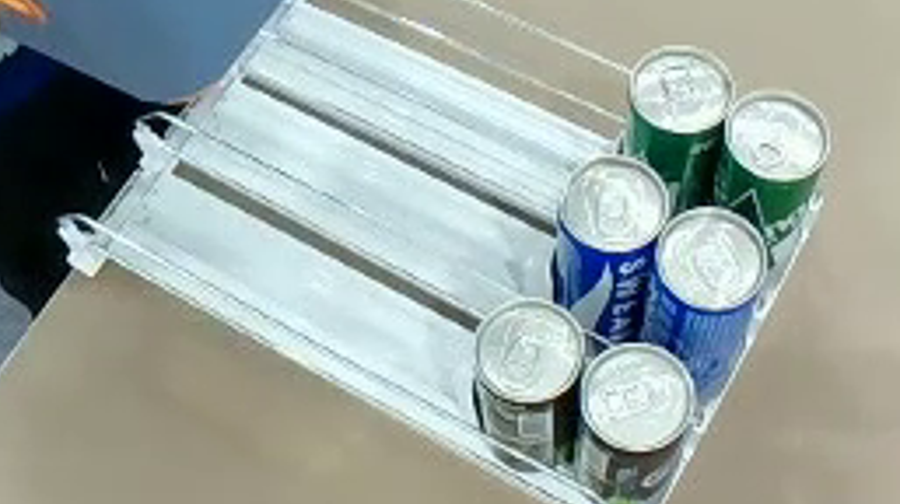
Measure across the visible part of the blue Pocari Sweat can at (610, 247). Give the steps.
True size ≈ 4.6 cm
Edge pixels: (558, 237), (654, 257)
Size in the image = √((654 − 558)² + (257 − 237)²) = 98 px
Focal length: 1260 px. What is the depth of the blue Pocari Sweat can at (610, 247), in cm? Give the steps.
Depth = focal length × true size ÷ size in the image = 1260 × 4.6 ÷ 98 = 59.1 cm
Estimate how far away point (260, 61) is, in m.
0.804
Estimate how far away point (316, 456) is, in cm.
69.7
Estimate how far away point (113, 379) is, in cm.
73.4
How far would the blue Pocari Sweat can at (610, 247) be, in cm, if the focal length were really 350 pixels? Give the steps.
Depth = focal length × true size ÷ size in the image = 350 × 4.6 ÷ 98 = 16.4 cm
